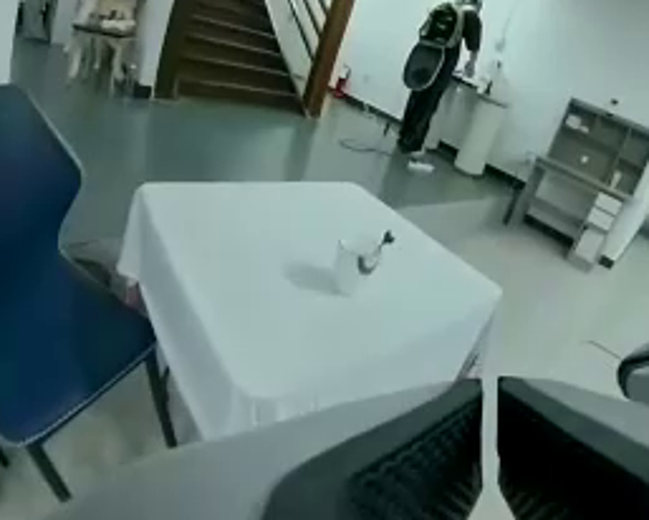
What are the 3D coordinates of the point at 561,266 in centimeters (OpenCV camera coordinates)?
(183.1, 10.4, 262.8)

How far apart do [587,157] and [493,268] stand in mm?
1483

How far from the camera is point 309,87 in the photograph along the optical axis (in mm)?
3537

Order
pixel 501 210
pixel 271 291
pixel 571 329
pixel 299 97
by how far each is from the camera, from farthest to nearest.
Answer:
pixel 299 97 > pixel 501 210 > pixel 571 329 > pixel 271 291

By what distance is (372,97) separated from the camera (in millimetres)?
4577

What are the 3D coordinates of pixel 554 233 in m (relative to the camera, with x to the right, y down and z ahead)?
(2.087, -0.202, 3.097)

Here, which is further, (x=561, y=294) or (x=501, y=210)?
(x=501, y=210)

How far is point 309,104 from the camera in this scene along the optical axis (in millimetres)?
3595

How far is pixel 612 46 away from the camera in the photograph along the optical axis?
90.57 inches

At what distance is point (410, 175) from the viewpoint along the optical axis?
2.888 m

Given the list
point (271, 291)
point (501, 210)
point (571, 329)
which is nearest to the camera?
point (271, 291)

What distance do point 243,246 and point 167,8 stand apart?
2568 millimetres

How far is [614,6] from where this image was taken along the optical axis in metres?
2.181

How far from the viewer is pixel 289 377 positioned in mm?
568

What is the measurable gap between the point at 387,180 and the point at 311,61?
1.734 m

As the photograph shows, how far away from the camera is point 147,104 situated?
9.185 ft

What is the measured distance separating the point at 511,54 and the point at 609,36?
100.8cm

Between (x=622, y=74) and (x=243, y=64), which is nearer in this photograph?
(x=622, y=74)

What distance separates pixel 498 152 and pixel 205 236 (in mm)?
3334

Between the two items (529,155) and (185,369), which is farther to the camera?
(529,155)

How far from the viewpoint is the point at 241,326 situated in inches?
24.78

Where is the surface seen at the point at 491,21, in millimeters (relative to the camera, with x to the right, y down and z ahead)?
(1516, -2457, 3162)

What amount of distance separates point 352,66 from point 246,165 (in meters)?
3.179
